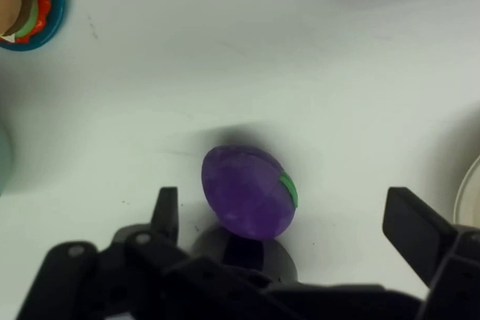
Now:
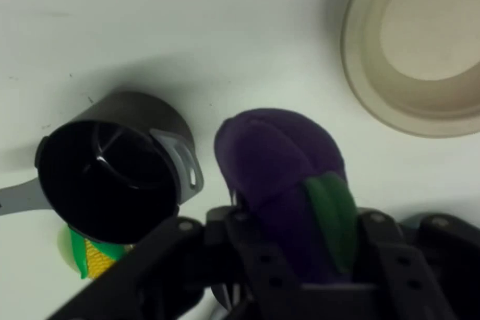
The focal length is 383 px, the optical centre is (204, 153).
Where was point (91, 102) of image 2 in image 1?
[197, 230]
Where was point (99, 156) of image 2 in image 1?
hidden
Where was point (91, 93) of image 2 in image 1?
[199, 222]
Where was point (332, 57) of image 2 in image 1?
hidden
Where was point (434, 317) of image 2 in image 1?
on the gripper
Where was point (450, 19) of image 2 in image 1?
out of view
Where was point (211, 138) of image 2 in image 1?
[309, 272]
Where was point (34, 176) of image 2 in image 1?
hidden
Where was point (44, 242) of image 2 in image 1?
out of view
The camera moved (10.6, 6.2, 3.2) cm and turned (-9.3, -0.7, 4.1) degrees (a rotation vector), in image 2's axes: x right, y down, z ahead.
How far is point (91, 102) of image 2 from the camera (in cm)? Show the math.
In image 1: (197, 230)
Lens distortion: small
With the camera's turn undone = (197, 230) rotated by (9.3, 0.7, -4.1) degrees = (205, 167)
Parallax in x = 205 - 91 = 114 px
Pixels from centre = 205 - 204 = 1 px
Depth = (focal length * move right - pixels from centre * move ahead) / parallax = (383 * 10.6 - 1 * 3.2) / 114 = (4059.8 - 3.2) / 114 = 4056.6 / 114 = 35.6 cm
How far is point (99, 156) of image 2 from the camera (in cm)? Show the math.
In image 1: hidden, so can't triangulate
Depth: about 37.1 cm
